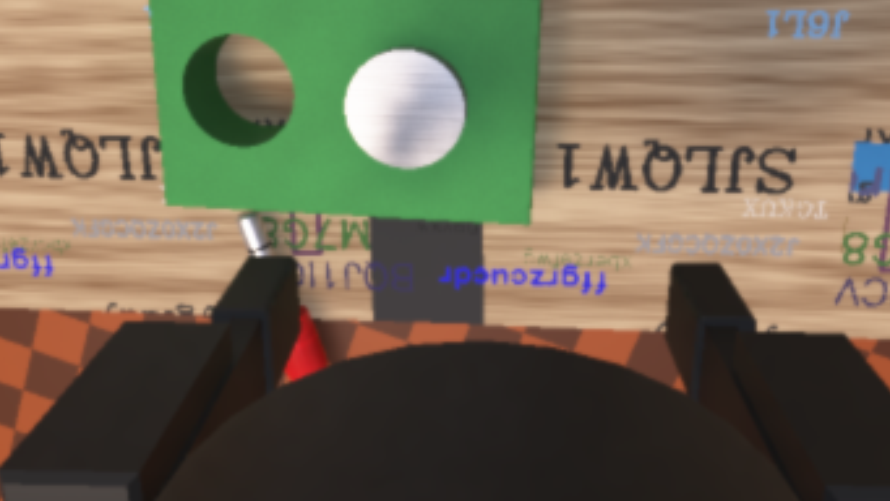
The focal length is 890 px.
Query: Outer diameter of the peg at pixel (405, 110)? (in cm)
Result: Approximately 2.6 centimetres.
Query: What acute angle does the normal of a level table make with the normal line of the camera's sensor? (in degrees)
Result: Approximately 23 deg.
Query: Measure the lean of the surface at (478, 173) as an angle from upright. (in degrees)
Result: Approximately 90 deg.
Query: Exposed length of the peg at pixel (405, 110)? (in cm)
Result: Approximately 0.7 centimetres.
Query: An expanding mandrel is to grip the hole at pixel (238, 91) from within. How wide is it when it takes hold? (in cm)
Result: Approximately 2.6 centimetres.
